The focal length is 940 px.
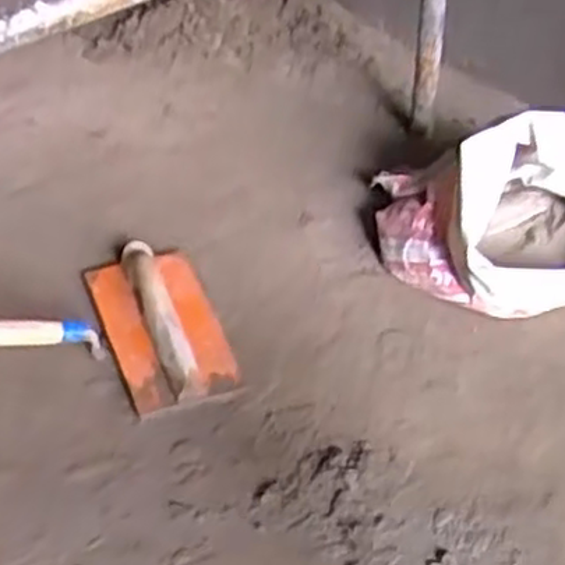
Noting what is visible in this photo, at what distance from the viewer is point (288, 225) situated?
5.315 feet

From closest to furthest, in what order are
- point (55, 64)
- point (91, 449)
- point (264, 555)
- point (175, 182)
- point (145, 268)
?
point (264, 555) → point (91, 449) → point (145, 268) → point (175, 182) → point (55, 64)

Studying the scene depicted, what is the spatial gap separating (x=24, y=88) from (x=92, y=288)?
0.588 metres

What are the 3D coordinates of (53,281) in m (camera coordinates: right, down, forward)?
(-0.355, 0.001, 1.494)

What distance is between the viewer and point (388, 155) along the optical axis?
171.5 centimetres

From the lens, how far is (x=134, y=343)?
1.346 m

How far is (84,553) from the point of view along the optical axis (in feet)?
3.691

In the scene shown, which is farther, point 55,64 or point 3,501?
point 55,64

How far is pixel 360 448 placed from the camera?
4.035 feet

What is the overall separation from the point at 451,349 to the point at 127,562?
0.547m

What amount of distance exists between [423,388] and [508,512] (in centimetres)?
22.2

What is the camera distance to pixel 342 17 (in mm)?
2077

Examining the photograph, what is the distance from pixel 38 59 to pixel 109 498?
1043mm

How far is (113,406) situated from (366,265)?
0.471 metres

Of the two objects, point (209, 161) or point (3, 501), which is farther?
point (209, 161)

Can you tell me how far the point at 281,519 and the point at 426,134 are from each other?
2.838ft

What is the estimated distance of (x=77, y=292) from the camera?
146.8cm

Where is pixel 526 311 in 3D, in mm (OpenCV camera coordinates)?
(367, 44, 1398)

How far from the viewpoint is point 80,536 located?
1.143m

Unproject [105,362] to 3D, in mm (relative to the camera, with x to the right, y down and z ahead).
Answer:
(-249, 114, 1335)

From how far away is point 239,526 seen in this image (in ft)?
3.767

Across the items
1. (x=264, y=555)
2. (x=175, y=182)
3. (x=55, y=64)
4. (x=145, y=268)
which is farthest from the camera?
(x=55, y=64)

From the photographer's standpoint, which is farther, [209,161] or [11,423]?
[209,161]
